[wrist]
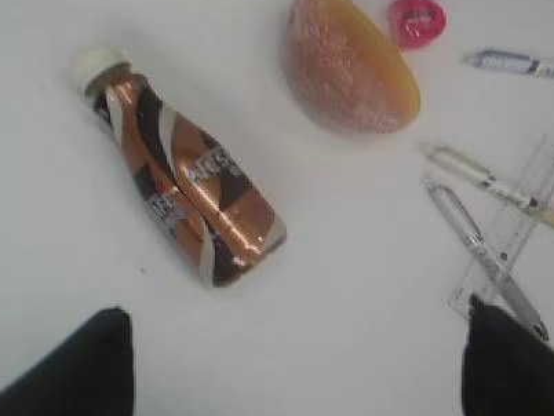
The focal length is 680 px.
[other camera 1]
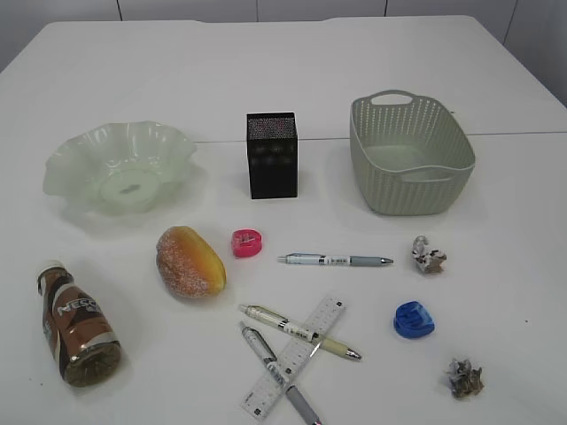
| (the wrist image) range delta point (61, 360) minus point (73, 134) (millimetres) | -327 |
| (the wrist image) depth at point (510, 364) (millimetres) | 99 |
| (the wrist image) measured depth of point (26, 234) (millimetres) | 407 |
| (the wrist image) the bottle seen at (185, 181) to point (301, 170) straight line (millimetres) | 107 |
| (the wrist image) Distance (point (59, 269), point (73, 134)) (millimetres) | 84 |
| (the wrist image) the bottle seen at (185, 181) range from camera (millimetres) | 381 |
